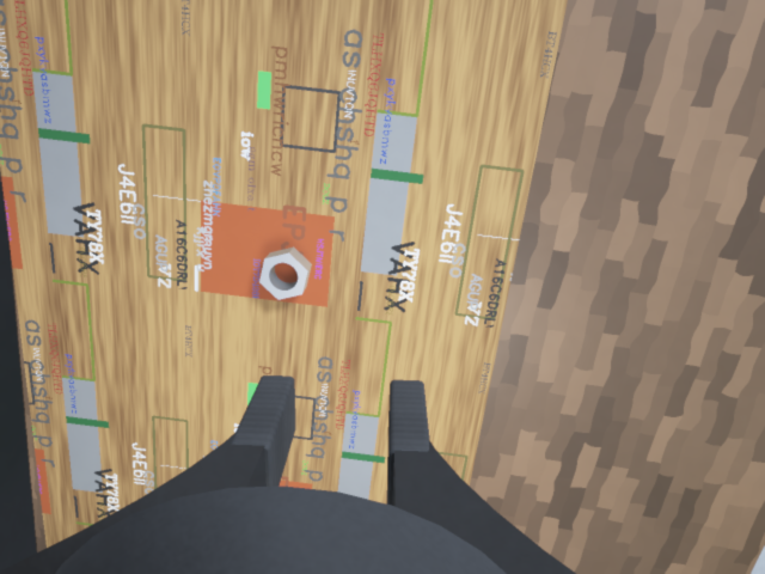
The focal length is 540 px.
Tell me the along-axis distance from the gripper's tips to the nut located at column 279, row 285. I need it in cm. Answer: 18.8 cm
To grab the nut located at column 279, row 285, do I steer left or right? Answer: left
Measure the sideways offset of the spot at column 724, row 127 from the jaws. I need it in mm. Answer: 188 mm right
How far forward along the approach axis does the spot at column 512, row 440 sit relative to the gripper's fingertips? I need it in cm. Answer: 19.1 cm
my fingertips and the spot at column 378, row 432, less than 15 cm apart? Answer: nope
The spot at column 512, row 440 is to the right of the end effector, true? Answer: yep
